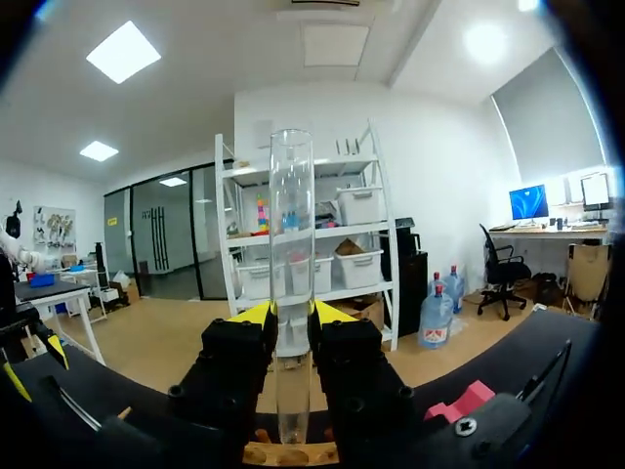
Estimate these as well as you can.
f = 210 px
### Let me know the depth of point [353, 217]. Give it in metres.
1.291 metres

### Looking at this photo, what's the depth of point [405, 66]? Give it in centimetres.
131.4 centimetres

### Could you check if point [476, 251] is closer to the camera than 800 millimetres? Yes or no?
no

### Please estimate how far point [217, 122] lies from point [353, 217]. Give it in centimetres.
239.9 centimetres

